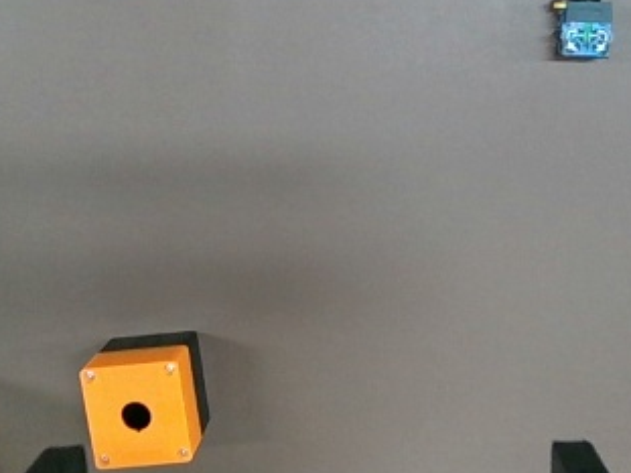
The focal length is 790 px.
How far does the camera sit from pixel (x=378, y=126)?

~0.58 metres

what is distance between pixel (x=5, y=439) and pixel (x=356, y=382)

~0.29 metres

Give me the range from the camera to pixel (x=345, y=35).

~0.57 metres

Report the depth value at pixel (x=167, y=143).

~0.60 metres

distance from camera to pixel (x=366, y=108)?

~0.58 metres

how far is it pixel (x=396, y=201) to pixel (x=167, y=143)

~0.18 metres

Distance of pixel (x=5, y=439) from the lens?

~0.67 metres

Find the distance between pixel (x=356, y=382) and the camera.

~0.63 metres

